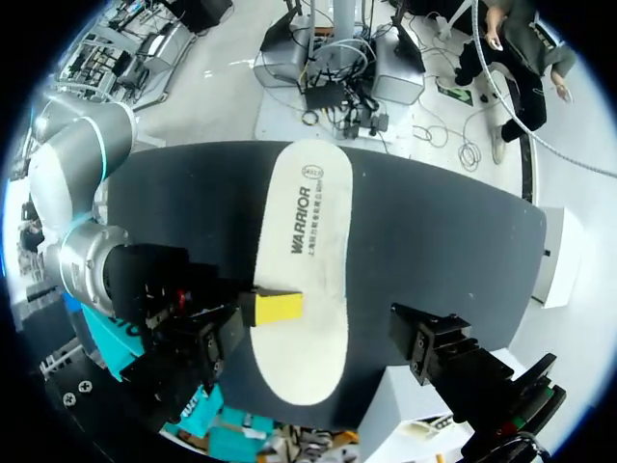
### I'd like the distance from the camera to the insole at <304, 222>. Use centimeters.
15.7 centimeters

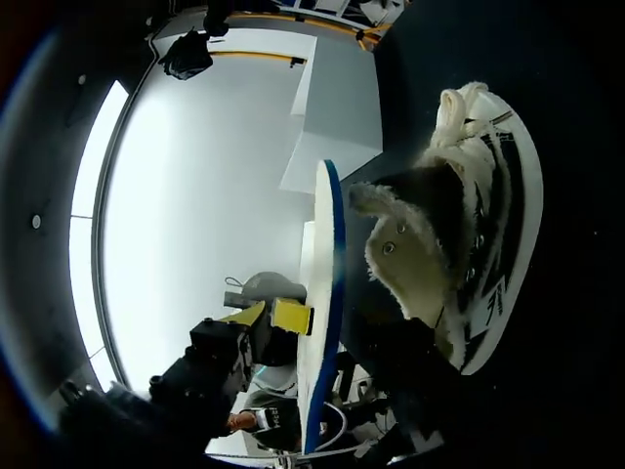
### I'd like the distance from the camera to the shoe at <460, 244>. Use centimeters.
7.4 centimeters

